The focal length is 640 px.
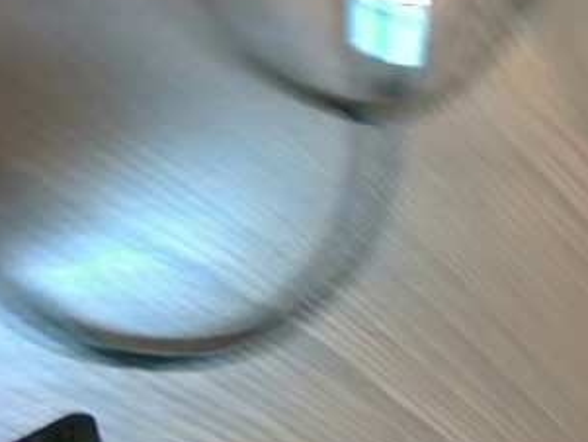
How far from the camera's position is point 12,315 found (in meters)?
0.197

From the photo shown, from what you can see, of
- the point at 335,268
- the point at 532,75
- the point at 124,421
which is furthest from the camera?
the point at 532,75

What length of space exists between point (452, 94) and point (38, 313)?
0.555 feet

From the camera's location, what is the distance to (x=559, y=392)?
0.331 meters

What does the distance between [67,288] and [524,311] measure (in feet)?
0.684

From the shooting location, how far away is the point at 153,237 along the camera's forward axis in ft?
0.693

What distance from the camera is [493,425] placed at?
1.013 feet

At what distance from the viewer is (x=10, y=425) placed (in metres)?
0.202

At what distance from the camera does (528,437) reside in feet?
1.065

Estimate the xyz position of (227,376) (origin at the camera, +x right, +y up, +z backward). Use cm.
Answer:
(-2.2, -5.5, -23.2)

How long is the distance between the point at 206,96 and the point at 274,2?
0.128 feet

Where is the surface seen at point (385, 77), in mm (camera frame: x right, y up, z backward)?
(35, 55, -240)

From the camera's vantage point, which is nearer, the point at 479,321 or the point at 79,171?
the point at 79,171

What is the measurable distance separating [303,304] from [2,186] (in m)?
0.105

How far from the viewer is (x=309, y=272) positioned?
0.789ft

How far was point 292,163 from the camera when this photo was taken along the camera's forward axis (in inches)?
9.01

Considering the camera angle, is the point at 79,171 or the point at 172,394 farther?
the point at 172,394

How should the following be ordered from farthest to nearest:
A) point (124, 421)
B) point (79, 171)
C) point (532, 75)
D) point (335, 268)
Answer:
point (532, 75) > point (335, 268) > point (124, 421) > point (79, 171)

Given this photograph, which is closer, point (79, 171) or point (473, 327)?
point (79, 171)

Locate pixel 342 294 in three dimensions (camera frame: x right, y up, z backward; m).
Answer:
(0.020, -0.029, -0.249)

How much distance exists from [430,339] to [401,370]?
0.76 inches

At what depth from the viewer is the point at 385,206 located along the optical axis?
25.1 cm
